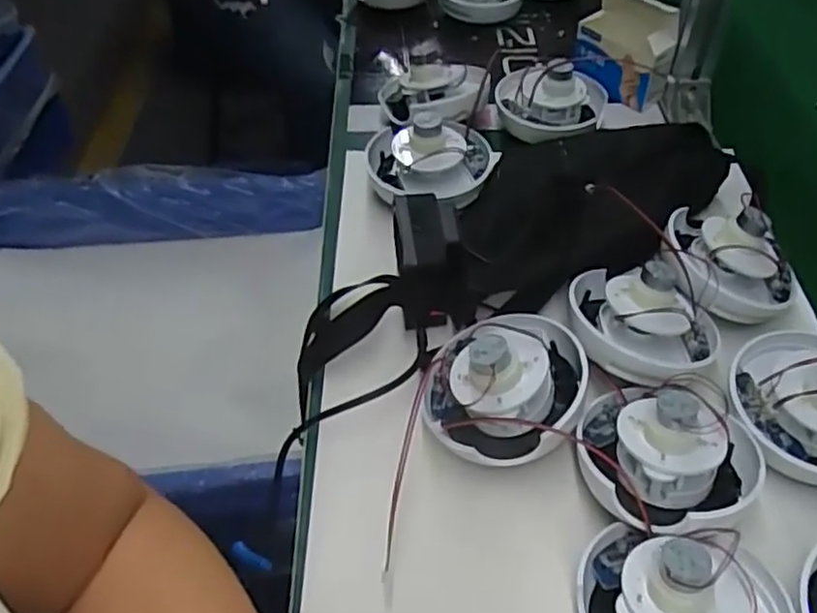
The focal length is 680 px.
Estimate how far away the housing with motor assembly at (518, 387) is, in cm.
43.6
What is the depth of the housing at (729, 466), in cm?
40.8
